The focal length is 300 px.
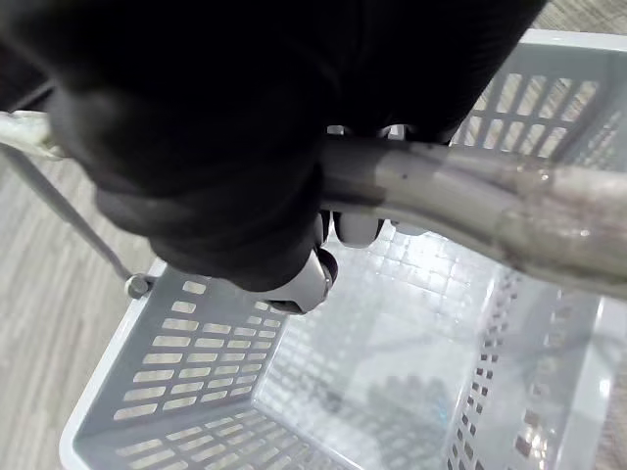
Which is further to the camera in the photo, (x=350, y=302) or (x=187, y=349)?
(x=350, y=302)

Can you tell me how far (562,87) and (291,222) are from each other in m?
0.239

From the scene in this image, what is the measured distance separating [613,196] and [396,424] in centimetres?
30.5

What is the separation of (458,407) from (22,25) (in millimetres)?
363

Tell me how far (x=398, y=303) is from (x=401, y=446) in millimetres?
138

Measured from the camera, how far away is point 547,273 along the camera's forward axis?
0.200ft

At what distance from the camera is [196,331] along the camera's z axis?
25.5cm

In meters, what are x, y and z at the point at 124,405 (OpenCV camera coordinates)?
(-0.133, 0.117, 0.216)

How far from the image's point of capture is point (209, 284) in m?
0.245

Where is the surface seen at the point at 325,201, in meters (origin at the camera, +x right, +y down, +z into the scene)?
(0.005, -0.012, 0.078)

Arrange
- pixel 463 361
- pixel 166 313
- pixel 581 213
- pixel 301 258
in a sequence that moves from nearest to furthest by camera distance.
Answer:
pixel 581 213 → pixel 301 258 → pixel 166 313 → pixel 463 361

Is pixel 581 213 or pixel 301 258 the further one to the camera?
pixel 301 258

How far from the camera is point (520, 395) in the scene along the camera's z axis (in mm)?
173

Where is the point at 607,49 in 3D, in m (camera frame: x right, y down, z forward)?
(0.173, -0.113, 0.162)

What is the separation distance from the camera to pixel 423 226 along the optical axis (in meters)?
0.071

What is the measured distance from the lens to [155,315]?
0.212m

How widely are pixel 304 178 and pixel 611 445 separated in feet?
1.132

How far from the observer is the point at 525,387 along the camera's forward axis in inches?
6.71

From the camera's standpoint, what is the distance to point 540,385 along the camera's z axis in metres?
0.153

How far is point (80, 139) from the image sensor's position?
0.135 feet

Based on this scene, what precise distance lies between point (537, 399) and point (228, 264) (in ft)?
0.575

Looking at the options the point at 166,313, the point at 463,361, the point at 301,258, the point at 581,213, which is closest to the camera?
the point at 581,213

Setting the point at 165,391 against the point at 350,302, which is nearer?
the point at 165,391
